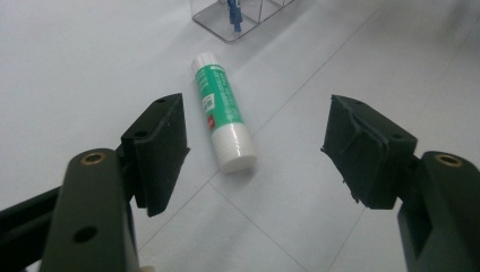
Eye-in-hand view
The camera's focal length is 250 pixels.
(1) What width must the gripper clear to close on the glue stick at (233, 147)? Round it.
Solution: about 2 cm
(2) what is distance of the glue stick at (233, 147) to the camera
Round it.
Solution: about 16 cm
